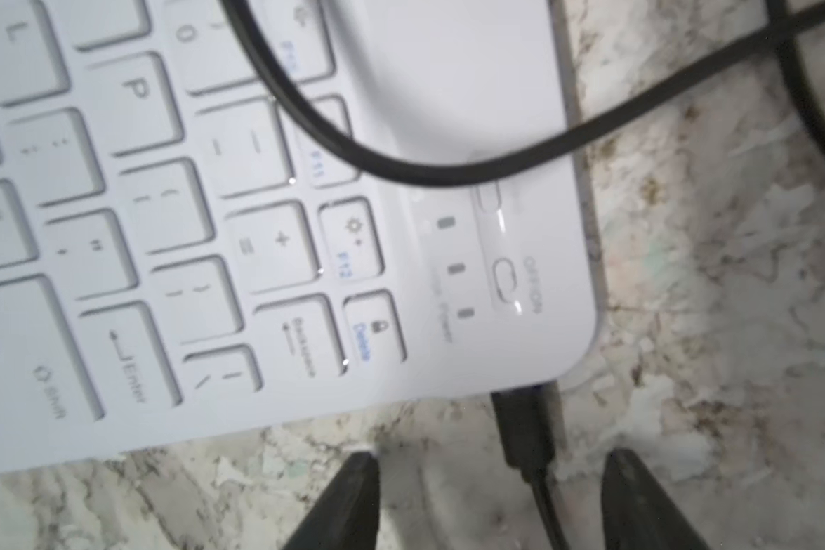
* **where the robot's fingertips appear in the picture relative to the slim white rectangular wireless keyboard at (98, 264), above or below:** below
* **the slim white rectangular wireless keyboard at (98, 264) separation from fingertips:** 84 mm
